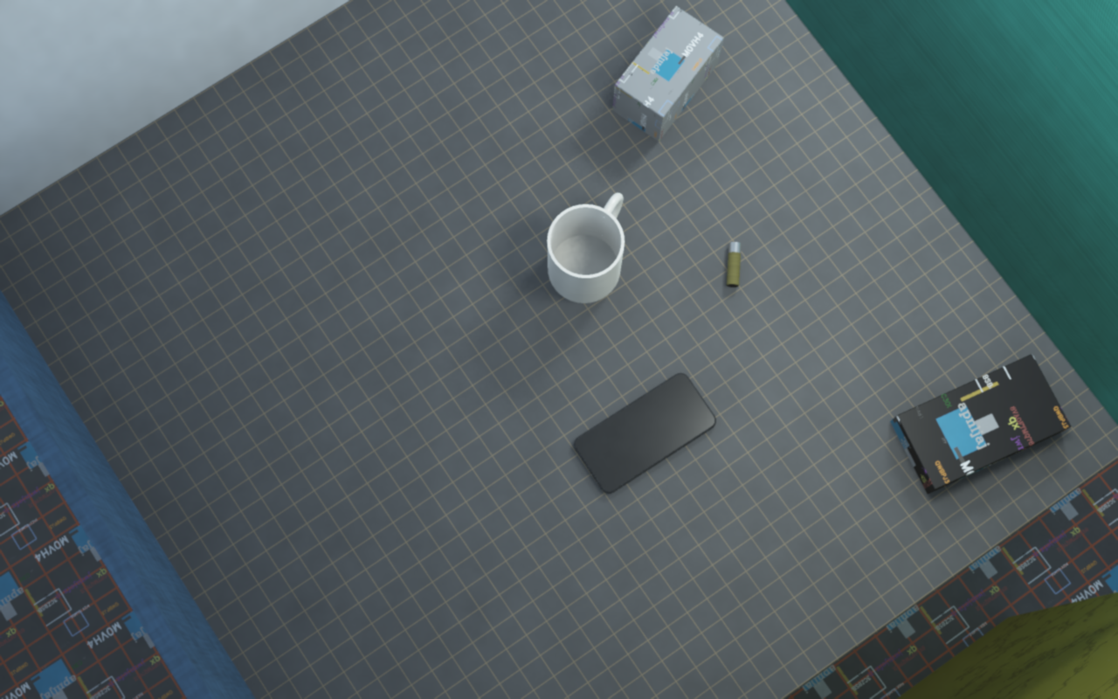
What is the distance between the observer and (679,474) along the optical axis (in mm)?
1692

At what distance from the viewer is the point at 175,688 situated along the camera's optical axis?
249.0 centimetres

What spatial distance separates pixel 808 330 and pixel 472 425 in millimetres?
391

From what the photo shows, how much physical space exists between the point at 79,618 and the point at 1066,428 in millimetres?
1619

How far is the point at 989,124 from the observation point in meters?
2.08

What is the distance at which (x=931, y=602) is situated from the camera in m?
2.52

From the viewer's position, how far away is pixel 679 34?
1.73 metres

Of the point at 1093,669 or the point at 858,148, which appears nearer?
the point at 1093,669

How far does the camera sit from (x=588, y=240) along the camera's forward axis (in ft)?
5.74

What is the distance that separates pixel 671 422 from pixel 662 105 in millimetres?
352

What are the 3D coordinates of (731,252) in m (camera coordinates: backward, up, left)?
(-1.738, 0.110, -0.195)

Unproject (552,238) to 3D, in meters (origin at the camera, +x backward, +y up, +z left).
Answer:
(-1.684, 0.121, 0.007)

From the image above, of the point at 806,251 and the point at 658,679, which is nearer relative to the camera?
the point at 658,679

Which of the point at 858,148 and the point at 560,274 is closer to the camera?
the point at 560,274

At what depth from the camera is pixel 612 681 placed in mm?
1640

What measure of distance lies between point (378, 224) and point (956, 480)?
0.70 m

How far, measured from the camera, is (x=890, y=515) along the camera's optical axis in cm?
168.2
